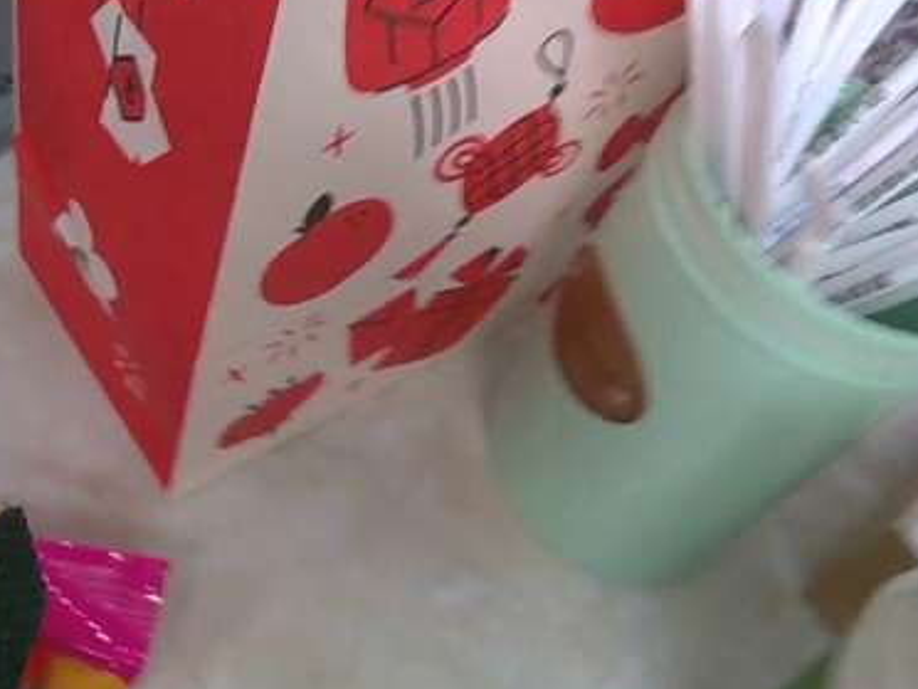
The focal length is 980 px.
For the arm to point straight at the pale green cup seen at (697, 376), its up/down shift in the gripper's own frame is 8.2 centimetres down.
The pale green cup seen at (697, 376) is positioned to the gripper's right.
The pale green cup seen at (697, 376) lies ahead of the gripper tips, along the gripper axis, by 14.6 centimetres.
